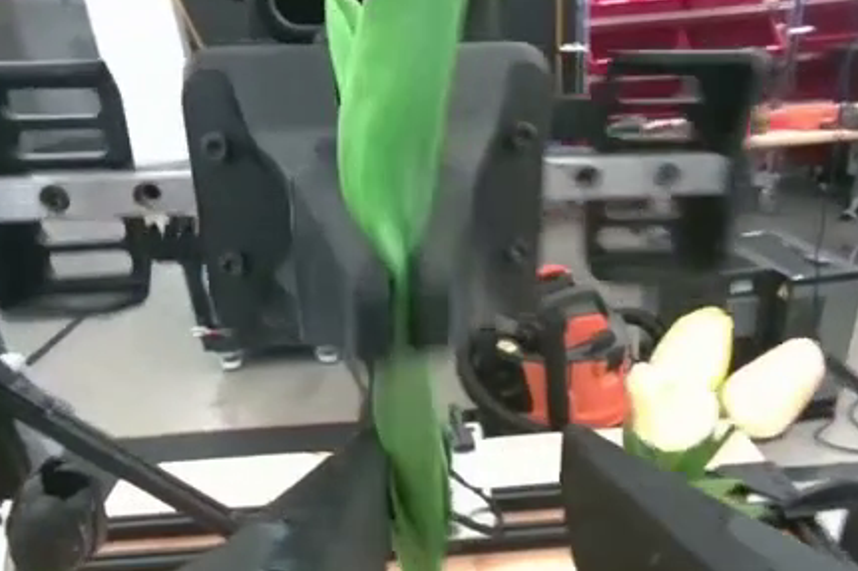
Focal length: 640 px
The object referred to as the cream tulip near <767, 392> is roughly 4.7cm long.
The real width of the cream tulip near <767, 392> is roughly 2.8cm.
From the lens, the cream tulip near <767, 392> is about 27.9cm away.
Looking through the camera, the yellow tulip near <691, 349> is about 30.3cm away.
